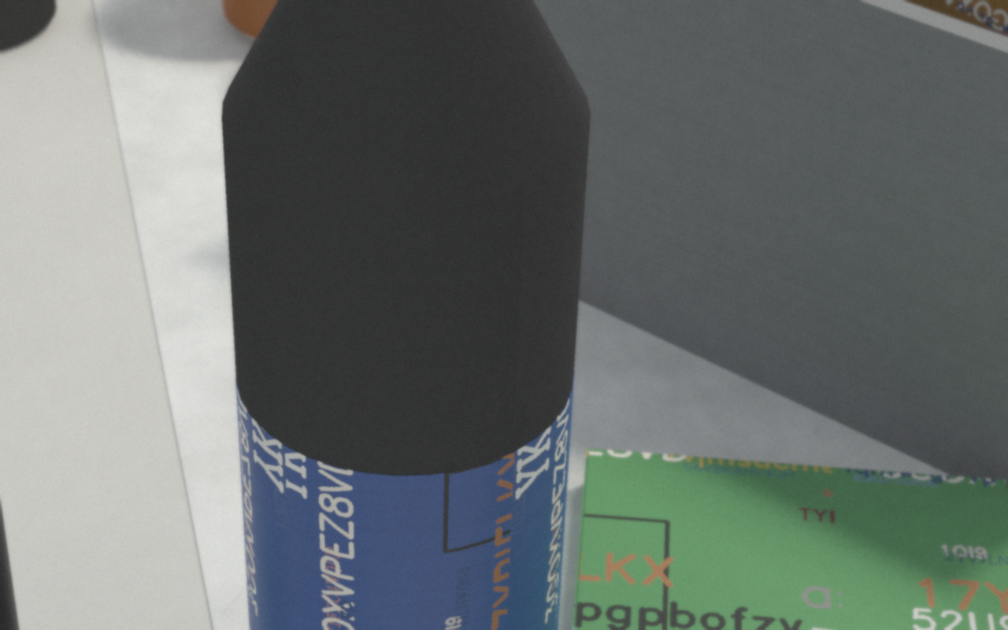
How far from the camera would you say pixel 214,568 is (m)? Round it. Roughly 0.70 m
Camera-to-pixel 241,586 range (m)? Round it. Roughly 0.70 m
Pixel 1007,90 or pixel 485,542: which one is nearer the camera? Pixel 485,542
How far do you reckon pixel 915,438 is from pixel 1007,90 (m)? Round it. Roughly 0.15 m
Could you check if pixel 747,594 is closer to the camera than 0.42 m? No
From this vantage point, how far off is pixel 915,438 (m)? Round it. Roughly 0.76 m
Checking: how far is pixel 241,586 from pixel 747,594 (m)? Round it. Roughly 0.17 m
